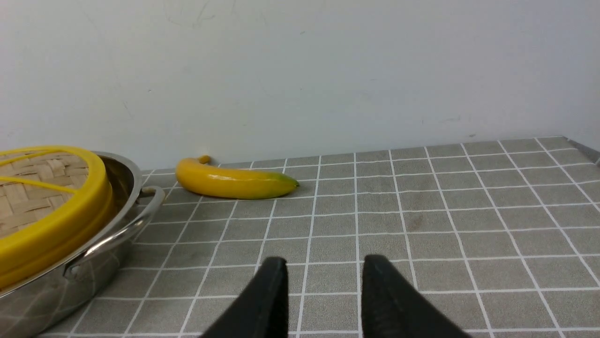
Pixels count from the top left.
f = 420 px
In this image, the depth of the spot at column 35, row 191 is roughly 40.0 centimetres.
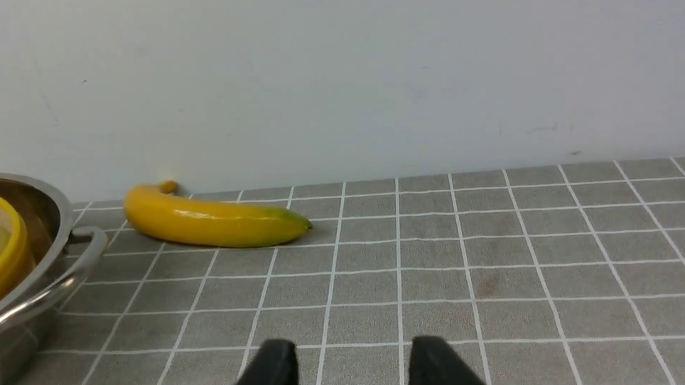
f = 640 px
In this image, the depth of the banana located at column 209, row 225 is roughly 45.0 centimetres.
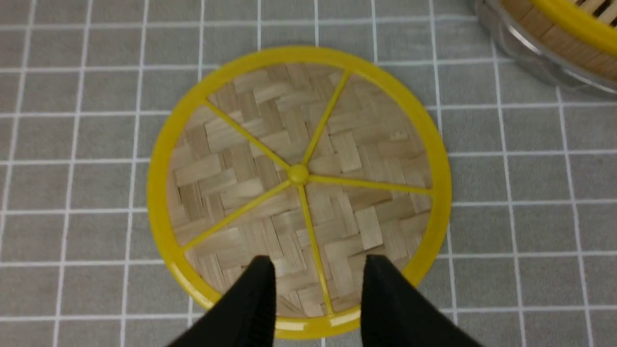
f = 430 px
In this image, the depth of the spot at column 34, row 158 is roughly 31.8 centimetres.
